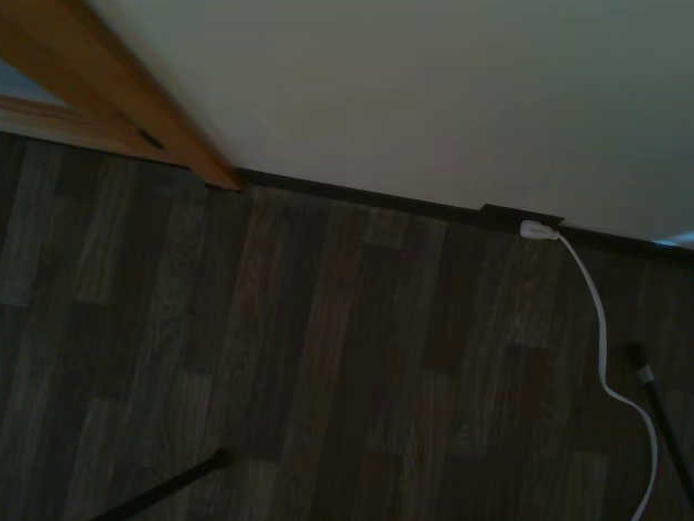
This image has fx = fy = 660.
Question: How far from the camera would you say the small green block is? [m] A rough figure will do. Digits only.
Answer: No small green block visible.

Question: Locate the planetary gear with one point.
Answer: No planetary gear visible.

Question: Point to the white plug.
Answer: column 540, row 229

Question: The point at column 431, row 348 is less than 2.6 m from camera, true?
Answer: Yep.

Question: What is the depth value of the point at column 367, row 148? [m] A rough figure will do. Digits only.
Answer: 0.76

